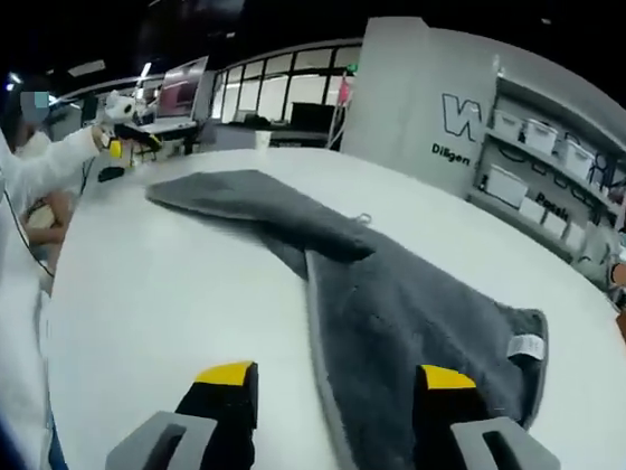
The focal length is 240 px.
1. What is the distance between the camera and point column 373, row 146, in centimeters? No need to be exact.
~271 cm
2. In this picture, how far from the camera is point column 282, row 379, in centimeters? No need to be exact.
~15 cm
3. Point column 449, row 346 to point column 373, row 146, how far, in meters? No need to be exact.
~2.88 m
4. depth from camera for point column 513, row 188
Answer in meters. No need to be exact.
~1.51 m
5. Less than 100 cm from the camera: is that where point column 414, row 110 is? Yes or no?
no
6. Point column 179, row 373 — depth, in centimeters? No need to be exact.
~13 cm
